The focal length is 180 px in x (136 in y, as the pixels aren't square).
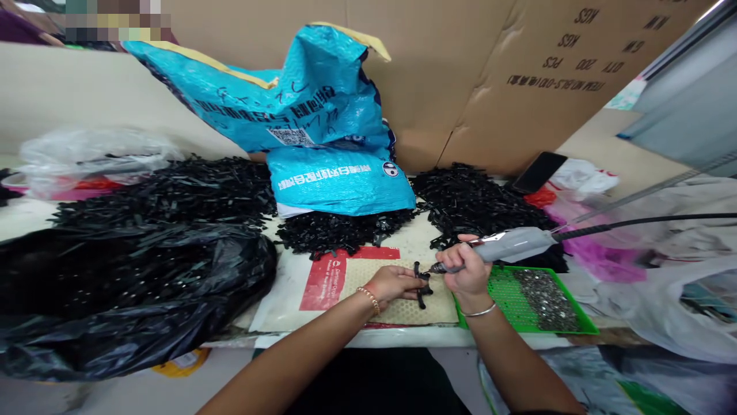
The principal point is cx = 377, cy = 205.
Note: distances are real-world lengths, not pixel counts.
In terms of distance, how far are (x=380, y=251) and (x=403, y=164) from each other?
401mm

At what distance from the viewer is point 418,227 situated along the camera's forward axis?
1.727 feet

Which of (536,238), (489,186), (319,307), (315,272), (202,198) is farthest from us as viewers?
(489,186)

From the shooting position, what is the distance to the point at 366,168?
1.403ft

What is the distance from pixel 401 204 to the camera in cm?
44.9

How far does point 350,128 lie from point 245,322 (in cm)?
53.0

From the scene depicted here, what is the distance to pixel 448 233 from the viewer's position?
0.489m

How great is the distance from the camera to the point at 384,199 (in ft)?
1.393

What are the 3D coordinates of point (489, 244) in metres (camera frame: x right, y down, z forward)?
(0.158, 0.073, 0.255)

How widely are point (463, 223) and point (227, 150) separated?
828 millimetres

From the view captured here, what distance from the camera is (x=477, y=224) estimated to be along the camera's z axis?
1.576 feet

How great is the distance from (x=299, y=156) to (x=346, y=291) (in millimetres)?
398

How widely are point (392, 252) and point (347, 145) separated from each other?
15.32 inches

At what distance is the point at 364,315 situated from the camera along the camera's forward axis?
274 mm

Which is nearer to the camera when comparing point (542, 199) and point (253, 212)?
point (253, 212)

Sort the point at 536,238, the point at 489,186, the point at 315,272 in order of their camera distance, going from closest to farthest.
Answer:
1. the point at 536,238
2. the point at 315,272
3. the point at 489,186

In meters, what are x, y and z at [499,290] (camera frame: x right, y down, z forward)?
(0.267, 0.249, 0.396)

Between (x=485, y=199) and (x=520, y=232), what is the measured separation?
30.3cm

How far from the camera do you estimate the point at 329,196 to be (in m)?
0.405

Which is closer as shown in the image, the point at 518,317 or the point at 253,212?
the point at 518,317

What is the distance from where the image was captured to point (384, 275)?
1.094 ft

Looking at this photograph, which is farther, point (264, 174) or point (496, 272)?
point (264, 174)

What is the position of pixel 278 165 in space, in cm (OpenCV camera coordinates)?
(-23.6, -12.6, 42.8)
